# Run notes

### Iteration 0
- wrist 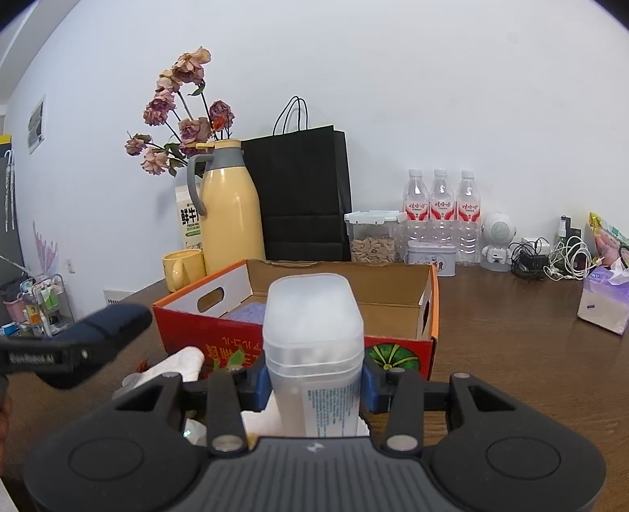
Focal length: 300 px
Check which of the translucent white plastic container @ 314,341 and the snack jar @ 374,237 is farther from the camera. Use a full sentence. Of the translucent white plastic container @ 314,341 and the snack jar @ 374,237, the one sitting further away is the snack jar.

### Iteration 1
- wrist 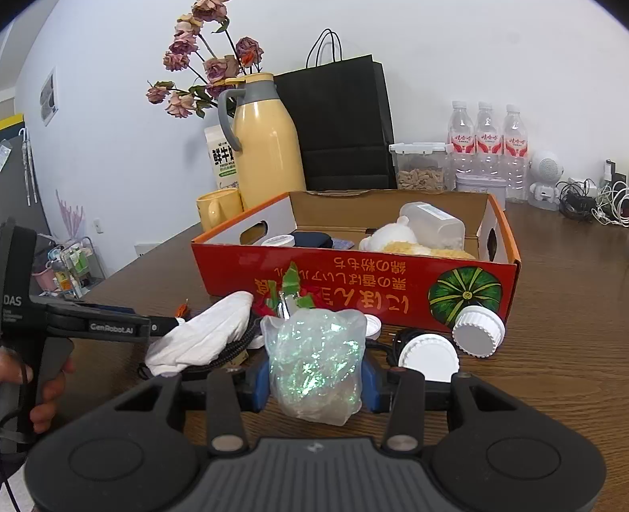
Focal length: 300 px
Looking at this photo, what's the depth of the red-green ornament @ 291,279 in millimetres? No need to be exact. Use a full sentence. Measured from the camera, the red-green ornament @ 291,279 is 250mm away.

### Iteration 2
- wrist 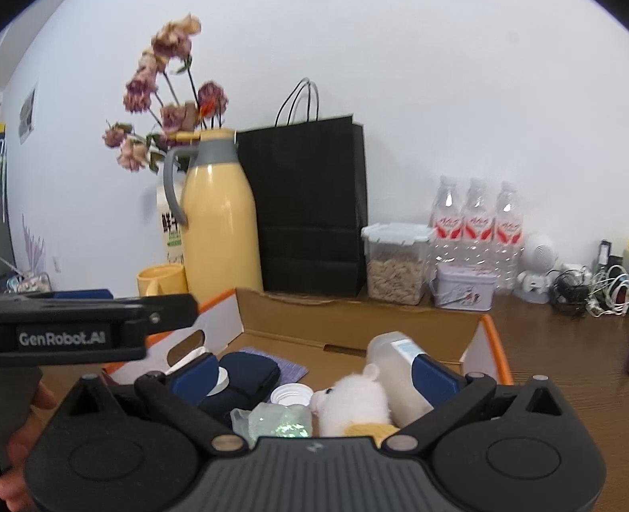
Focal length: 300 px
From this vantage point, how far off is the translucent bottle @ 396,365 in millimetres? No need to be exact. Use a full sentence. The estimated depth of the translucent bottle @ 396,365 from the camera is 229mm.
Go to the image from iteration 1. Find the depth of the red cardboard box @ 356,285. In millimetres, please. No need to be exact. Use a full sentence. The red cardboard box @ 356,285 is at a depth of 244mm.

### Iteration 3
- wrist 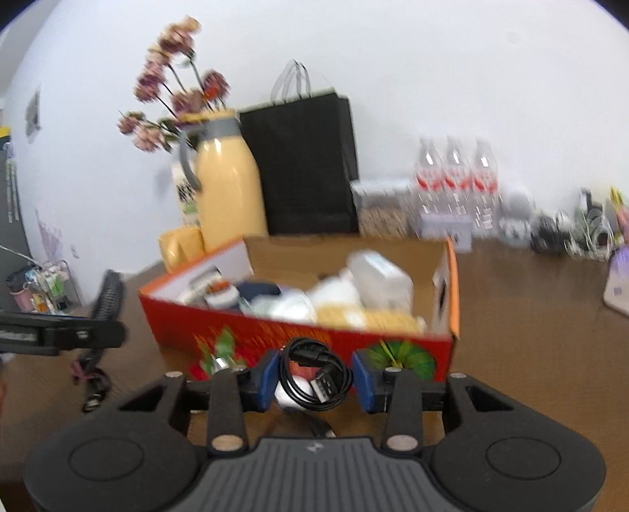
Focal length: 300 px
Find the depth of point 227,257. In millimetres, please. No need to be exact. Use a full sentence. From the viewpoint of this photo, point 227,257 is 451mm away.
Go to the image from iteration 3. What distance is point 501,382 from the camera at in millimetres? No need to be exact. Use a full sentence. The z-distance from the camera to point 501,382 is 206mm.
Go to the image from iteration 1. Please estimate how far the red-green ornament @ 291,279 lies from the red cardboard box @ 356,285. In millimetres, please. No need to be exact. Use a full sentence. The actual distance between the red-green ornament @ 291,279 and the red cardboard box @ 356,285 is close to 54mm.
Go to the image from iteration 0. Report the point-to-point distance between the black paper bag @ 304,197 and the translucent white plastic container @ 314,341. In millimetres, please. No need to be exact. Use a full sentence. Between the black paper bag @ 304,197 and the translucent white plastic container @ 314,341, the distance is 592mm.
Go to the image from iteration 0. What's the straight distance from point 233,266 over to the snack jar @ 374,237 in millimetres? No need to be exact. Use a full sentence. The distance from point 233,266 to the snack jar @ 374,237 is 295mm.
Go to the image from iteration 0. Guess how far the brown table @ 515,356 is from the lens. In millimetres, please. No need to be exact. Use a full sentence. Looking through the camera, the brown table @ 515,356 is about 277mm away.
